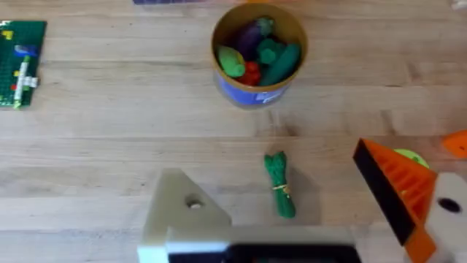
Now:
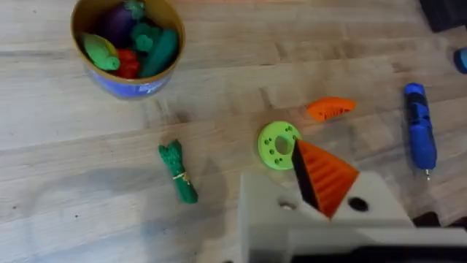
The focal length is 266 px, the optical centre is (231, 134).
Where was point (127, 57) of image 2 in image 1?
[251, 68]
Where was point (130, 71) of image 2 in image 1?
[252, 80]
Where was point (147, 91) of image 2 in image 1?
[262, 101]
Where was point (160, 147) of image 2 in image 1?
[266, 156]
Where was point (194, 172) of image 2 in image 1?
[296, 186]
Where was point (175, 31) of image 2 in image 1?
[298, 45]
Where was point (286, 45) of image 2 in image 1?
[421, 66]
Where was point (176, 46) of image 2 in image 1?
[297, 59]
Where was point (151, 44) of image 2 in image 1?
[273, 57]
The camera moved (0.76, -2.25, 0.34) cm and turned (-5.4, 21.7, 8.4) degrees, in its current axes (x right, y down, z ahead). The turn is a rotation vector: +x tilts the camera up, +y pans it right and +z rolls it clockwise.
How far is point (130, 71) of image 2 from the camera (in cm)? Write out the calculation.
Match in image 1: (252, 80)
Lens distortion: small
With the camera's turn undone = (252, 80) rotated by (5.4, -21.7, -8.4) degrees = (137, 55)
Parallax in y = 55 - 71 = -16 px
Pixels from centre = 55 - 134 = -79 px
Depth = (focal length · move down - pixels from centre · move ahead) / parallax = (266 · (-2.25) - (-79) · 0.34) / (-16) = (-598.5 - (-26.86)) / (-16) = -571.64 / (-16) = 35.7 cm
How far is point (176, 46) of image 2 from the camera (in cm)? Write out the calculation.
Match in image 1: (297, 59)
Lens distortion: small
With the camera's turn undone = (297, 59) rotated by (5.4, -21.7, -8.4) degrees = (182, 31)
Parallax in y = 31 - 46 = -15 px
Pixels from centre = 31 - 134 = -103 px
Depth = (focal length · move down - pixels from centre · move ahead) / parallax = (266 · (-2.25) - (-103) · 0.34) / (-15) = (-598.5 - (-35.02)) / (-15) = -563.48 / (-15) = 37.6 cm
